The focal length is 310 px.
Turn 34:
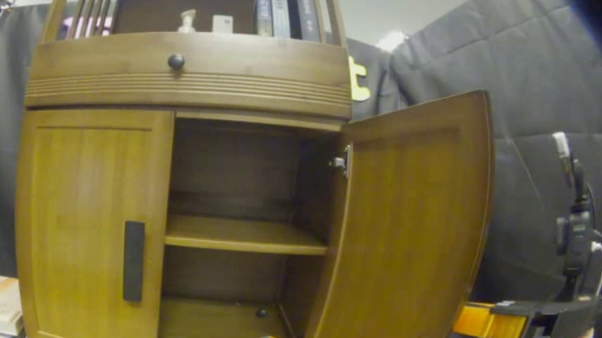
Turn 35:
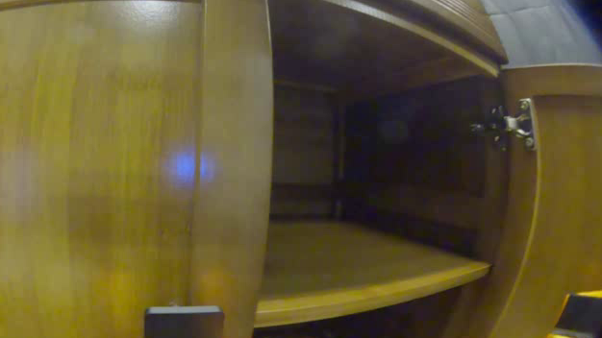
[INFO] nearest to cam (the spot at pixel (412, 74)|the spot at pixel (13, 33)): spot at pixel (13, 33)
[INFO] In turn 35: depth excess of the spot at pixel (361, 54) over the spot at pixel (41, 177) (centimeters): 21.5
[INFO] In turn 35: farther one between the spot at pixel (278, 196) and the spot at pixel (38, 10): spot at pixel (278, 196)
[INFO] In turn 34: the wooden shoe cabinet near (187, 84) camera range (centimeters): 47.2
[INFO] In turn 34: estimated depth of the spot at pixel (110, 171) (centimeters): 43.3
